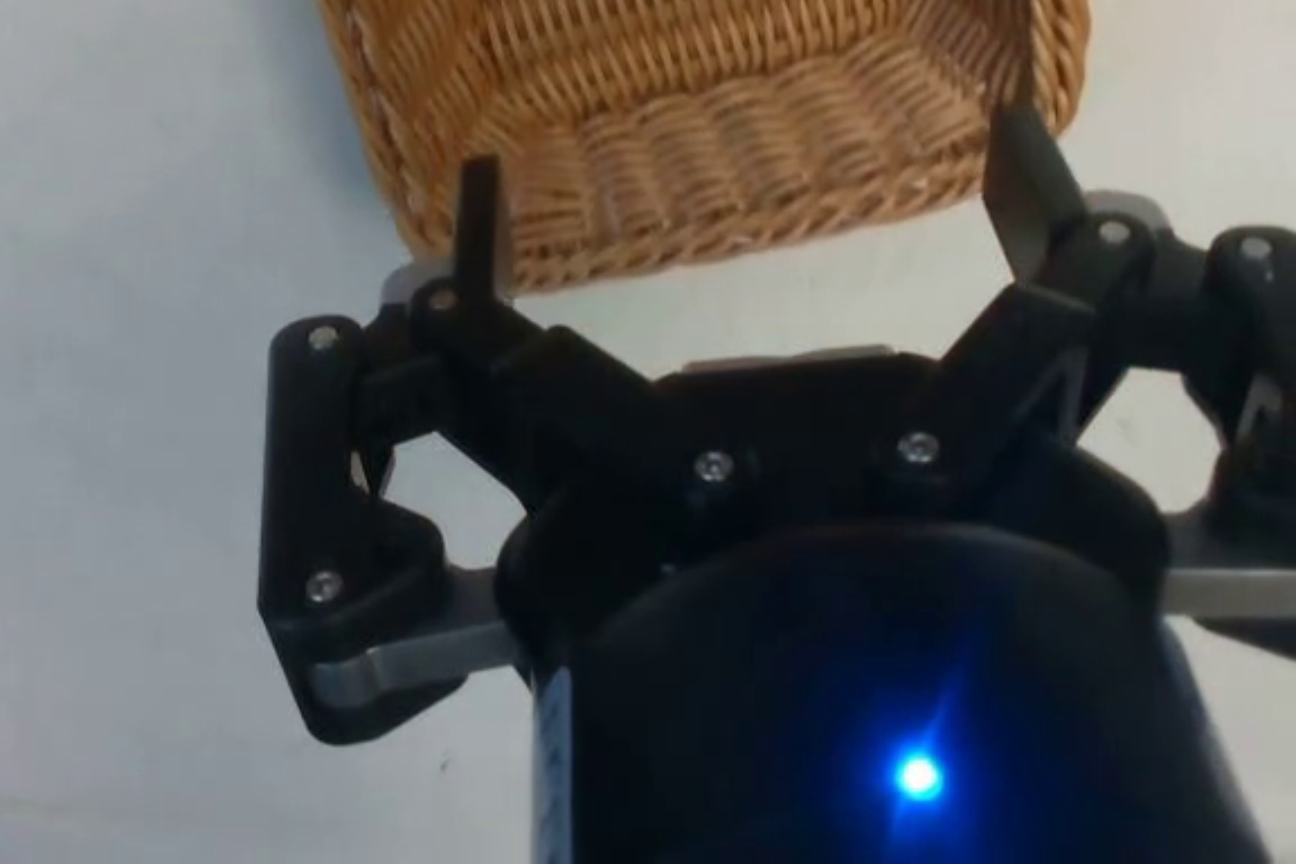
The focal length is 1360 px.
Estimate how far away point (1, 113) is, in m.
0.424
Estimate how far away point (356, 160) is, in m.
0.442
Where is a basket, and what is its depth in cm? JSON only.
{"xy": [678, 109], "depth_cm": 41.7}
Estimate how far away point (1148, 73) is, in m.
0.443
